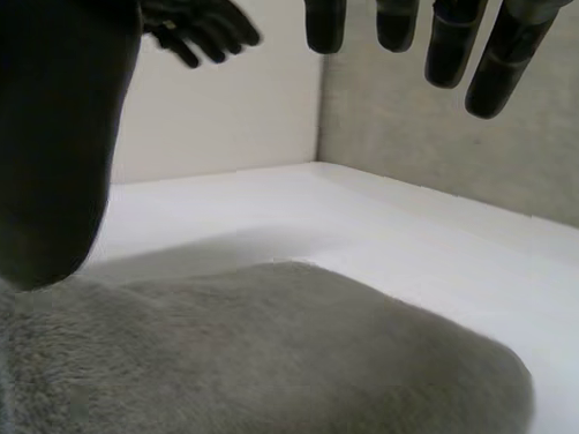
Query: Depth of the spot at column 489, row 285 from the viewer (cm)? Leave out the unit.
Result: 43.2
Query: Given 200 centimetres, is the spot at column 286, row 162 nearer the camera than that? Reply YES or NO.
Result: YES
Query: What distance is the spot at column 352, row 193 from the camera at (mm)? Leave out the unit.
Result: 743
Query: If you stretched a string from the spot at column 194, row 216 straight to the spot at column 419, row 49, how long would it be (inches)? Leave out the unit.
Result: 19.5
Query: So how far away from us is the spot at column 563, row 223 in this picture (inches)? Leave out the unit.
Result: 25.4
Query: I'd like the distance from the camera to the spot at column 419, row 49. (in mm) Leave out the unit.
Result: 780
